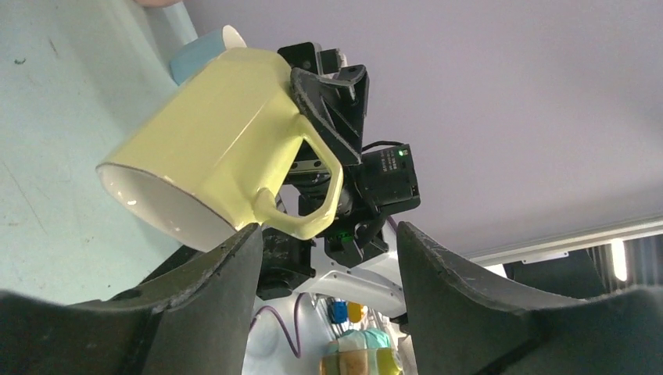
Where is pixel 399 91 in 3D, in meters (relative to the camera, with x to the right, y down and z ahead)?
(0.132, -0.194, 0.665)

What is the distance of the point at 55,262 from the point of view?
0.304m

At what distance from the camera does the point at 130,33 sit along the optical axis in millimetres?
472

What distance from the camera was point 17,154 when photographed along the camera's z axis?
0.980 ft

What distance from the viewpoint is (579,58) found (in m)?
0.597

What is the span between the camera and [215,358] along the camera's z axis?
0.280 ft

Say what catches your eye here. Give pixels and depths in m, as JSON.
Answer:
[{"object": "lime cup", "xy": [218, 141], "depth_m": 0.155}]

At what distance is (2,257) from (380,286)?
1.364 ft

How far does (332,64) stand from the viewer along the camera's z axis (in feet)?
1.087

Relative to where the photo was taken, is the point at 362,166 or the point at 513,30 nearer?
the point at 362,166

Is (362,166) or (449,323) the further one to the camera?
(362,166)

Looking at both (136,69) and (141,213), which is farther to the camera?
(136,69)

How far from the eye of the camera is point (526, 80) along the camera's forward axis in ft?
2.046

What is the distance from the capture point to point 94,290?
332 mm

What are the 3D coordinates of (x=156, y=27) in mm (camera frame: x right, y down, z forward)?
(-281, -257, 530)

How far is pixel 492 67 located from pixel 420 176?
250mm

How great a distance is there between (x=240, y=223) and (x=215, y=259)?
0.057m

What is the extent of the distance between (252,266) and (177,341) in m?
0.059
